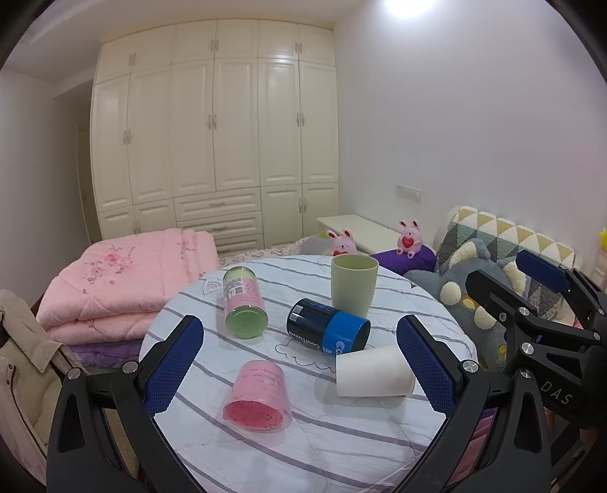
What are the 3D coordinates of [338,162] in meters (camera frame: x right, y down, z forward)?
(0.401, -0.860, 2.179)

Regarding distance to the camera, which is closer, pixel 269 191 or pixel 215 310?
pixel 215 310

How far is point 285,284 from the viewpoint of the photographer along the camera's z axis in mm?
501

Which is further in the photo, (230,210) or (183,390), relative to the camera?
(230,210)

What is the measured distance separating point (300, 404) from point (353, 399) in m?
0.064

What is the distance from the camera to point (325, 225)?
5.899 feet

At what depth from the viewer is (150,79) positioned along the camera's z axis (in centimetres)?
131.3

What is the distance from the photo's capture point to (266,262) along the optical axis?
602 mm

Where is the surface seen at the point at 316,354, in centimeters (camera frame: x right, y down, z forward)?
(2.6, 15.1, 31.2)

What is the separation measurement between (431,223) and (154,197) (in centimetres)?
214.5

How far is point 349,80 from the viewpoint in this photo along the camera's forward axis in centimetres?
167.1

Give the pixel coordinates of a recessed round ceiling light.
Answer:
[408, 5]

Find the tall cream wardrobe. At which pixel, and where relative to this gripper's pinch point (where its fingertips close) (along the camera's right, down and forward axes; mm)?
[216,128], offset (-702, -1068, 1586)

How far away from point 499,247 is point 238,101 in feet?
6.884

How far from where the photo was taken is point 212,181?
1875mm

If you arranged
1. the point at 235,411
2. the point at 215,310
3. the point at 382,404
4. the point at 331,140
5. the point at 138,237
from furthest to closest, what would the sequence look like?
1. the point at 331,140
2. the point at 138,237
3. the point at 215,310
4. the point at 382,404
5. the point at 235,411

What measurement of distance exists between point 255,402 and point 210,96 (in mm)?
2142

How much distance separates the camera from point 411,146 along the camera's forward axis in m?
1.277

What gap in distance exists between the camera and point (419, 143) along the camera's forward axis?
121.0 centimetres
